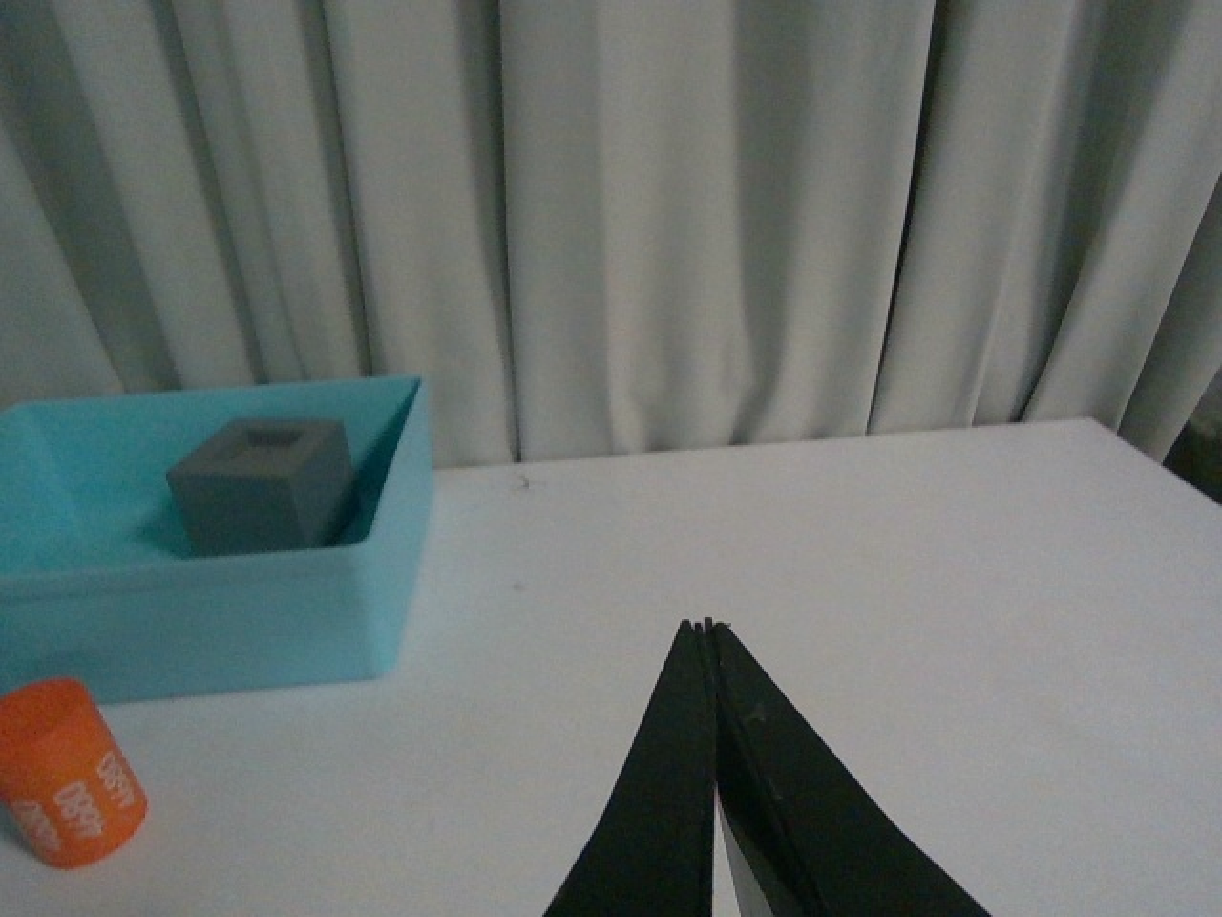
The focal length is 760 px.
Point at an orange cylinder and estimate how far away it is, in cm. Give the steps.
Pixel: (69, 772)
Edge pixels: (14, 693), (104, 856)
Apparent span = √((104 − 14)² + (856 − 693)²) = 186 px
Physical span ≈ 9.2 cm
Distance from the camera = focal length × physical span / apparent span = 760 × 9.2 / 186 = 37.6 cm
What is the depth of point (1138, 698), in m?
0.443
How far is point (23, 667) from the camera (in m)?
0.430
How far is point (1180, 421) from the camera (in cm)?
72.8
